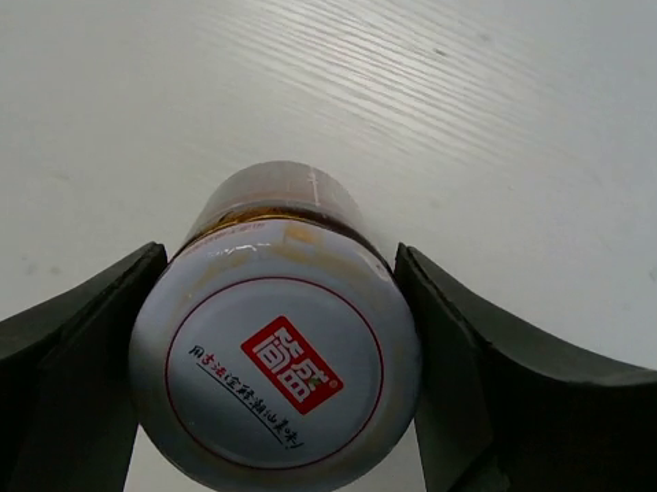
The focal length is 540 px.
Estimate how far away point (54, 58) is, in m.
0.29
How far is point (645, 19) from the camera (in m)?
0.25
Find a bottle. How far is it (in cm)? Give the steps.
Pixel: (275, 351)
Edges: (138, 408), (391, 276)
Size in the image = √((391 - 138)² + (408 - 276)²) = 285 px
Real size ≈ 5.5 cm
Depth = focal length · real size / size in the image = 540 · 5.5 / 285 = 10.4 cm
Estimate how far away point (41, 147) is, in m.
0.30
